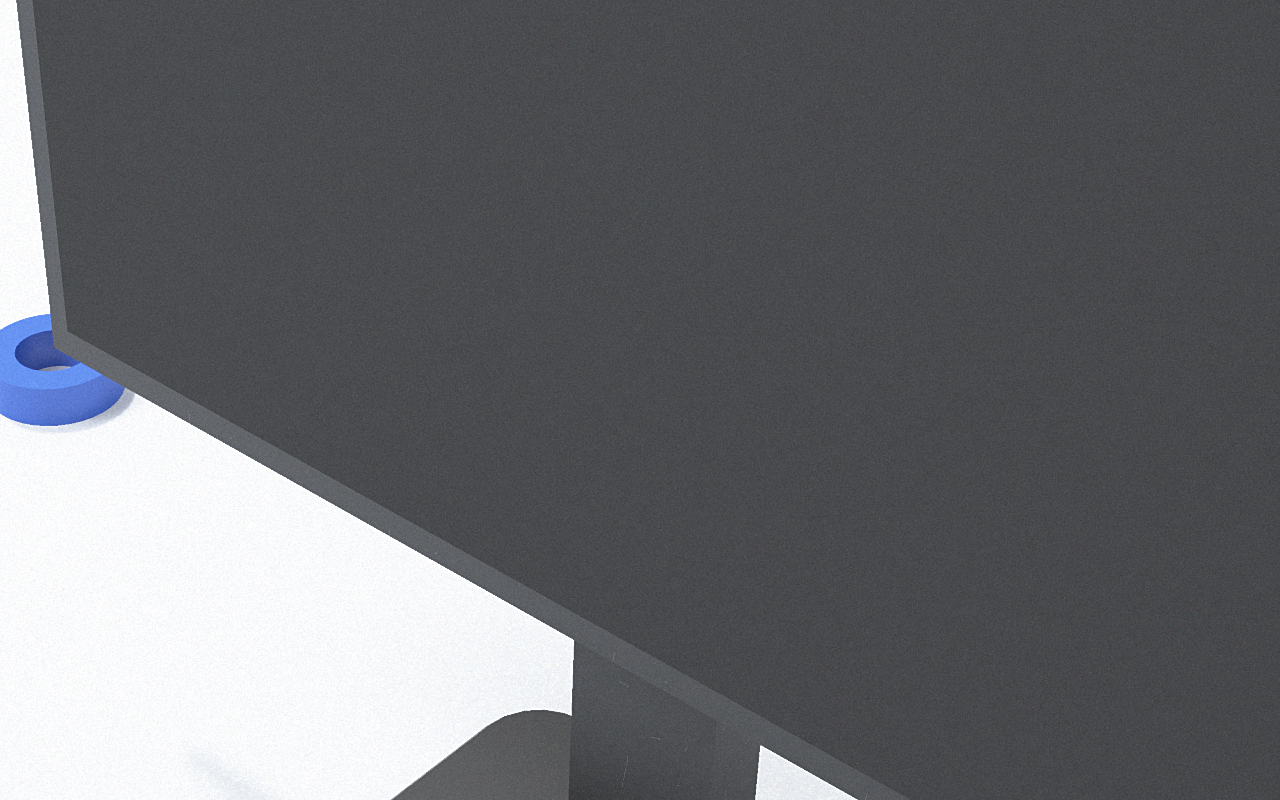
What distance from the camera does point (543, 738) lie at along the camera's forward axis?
2.993 ft

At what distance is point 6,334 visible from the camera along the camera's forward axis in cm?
109.5

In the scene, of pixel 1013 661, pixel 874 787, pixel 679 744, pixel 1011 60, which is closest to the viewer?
pixel 1011 60

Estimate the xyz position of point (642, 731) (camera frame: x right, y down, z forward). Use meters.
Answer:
(0.001, 0.101, 0.772)

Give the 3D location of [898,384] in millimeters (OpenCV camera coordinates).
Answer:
(64, -4, 628)

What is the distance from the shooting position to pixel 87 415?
1078mm

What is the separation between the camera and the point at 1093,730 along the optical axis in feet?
2.088

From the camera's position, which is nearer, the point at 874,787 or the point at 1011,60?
the point at 1011,60

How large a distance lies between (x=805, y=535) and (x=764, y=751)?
10.62 inches

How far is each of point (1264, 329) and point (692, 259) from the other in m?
0.162

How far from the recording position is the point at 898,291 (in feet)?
2.015

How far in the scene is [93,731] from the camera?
0.920 meters

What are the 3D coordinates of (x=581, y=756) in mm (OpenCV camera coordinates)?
(-18, 113, 797)

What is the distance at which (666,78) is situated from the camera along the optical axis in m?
0.633

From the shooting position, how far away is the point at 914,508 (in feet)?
2.109

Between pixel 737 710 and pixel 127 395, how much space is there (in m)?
0.457

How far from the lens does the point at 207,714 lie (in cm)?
93.0

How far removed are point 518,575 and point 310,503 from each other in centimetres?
29.4

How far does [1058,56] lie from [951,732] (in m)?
0.200

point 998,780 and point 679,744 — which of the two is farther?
point 679,744

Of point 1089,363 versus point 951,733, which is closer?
point 1089,363

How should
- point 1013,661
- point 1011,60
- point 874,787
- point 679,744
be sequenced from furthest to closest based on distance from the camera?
point 679,744, point 874,787, point 1013,661, point 1011,60

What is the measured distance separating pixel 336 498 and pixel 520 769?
147 millimetres
